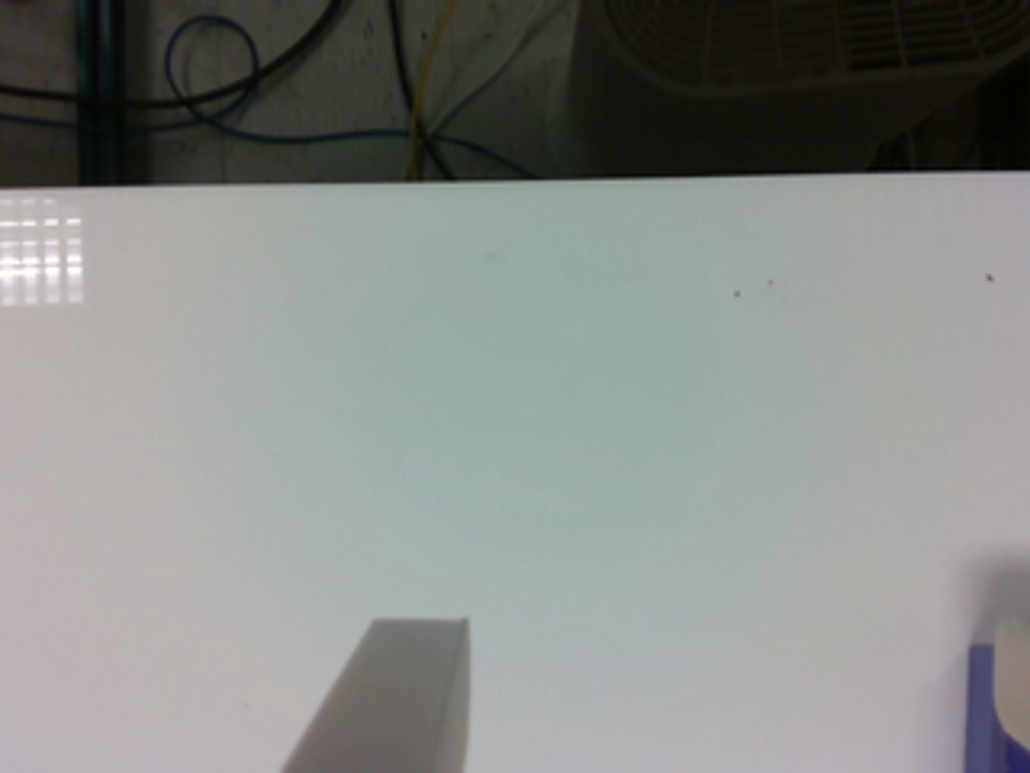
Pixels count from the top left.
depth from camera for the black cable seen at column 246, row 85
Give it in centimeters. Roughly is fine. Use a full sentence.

The distance between the camera and the black cable seen at column 246, row 85 comes out to 128 cm.

